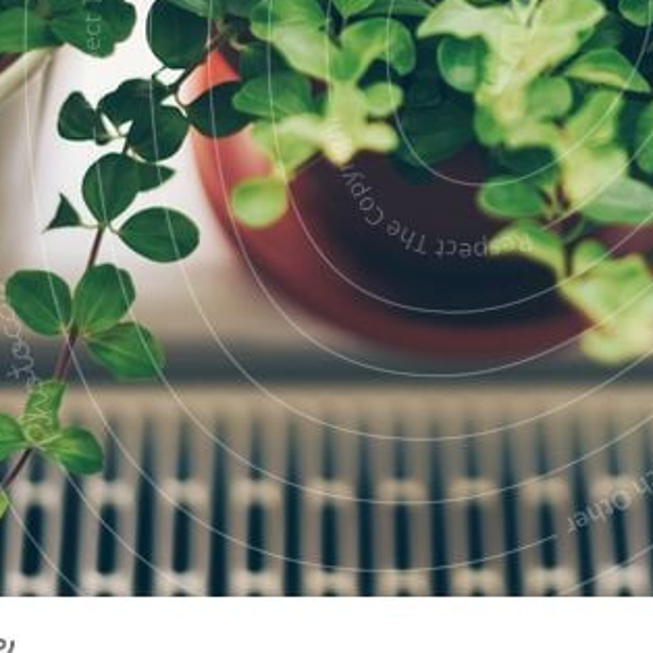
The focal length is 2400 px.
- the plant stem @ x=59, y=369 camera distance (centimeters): 52
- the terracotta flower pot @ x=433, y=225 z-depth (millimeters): 518
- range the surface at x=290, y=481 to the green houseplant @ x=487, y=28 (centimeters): 13
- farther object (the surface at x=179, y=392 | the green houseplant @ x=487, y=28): surface at x=179, y=392
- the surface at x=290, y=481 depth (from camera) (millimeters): 540
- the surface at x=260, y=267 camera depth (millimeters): 538
